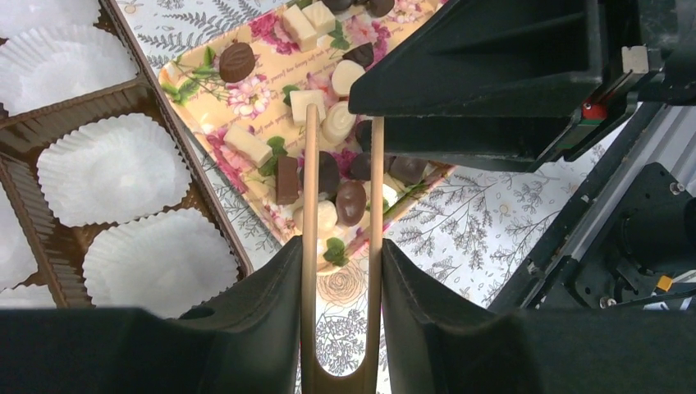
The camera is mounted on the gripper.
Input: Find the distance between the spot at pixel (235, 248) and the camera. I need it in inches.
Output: Estimated at 8.7in.
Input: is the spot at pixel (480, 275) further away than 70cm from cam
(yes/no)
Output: no
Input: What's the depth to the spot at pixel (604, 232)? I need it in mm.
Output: Estimated at 350mm.
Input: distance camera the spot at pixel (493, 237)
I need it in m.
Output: Depth: 0.327m.
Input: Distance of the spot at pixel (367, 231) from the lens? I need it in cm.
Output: Around 29.0cm.
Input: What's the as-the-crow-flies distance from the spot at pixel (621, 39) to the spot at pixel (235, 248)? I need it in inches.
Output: Just about 8.3in.
